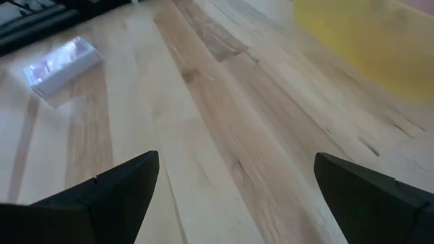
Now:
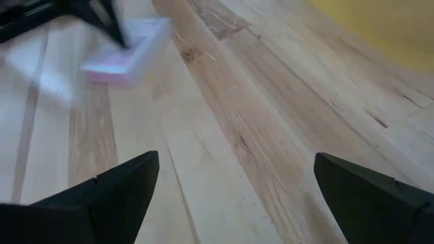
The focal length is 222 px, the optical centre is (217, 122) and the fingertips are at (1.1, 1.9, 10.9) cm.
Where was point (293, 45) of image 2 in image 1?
[291, 71]
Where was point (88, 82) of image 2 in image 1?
[88, 97]
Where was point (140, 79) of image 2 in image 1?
[140, 97]
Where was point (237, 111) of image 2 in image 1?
[235, 134]
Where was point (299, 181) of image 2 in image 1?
[294, 207]
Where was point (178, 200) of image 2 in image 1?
[172, 213]
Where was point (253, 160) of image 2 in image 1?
[250, 184]
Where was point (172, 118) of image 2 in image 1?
[170, 137]
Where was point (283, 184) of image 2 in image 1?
[279, 210]
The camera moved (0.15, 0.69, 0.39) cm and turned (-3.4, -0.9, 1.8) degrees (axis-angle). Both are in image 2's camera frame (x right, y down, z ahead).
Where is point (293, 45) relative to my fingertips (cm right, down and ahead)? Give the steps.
Match in image 1: (291, 71)
Lens distortion: small
Corrected for the turn = (291, 71) rotated by (3.4, 0.9, -1.8) degrees = (294, 54)
Disparity in y = 54 − 45 = 9 px, too small to triangulate
Depth ≈ 20.3 cm
Right of the camera ≈ 7.1 cm
Down from the camera ≈ -7.1 cm
From the fingertips = (right, down, depth) − fingertips = (7.1, -7.1, 20.3) − (1.1, 1.9, 10.9) = (6.0, -9.0, 9.4) cm
Between the fingers? no
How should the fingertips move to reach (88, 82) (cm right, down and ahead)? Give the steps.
Match in image 1: (88, 97)
Lens distortion: small
Corrected for the turn = (88, 97) rotated by (3.4, 0.9, -1.8) degrees = (91, 88)
Disparity in y = 88 − 82 = 6 px, too small to triangulate
Depth ≈ 25.7 cm
Right of the camera ≈ -15.1 cm
Down from the camera ≈ -4.7 cm
From the fingertips = (right, down, depth) − fingertips = (-15.1, -4.7, 25.7) − (1.1, 1.9, 10.9) = (-16.2, -6.6, 14.8) cm
Between the fingers? no
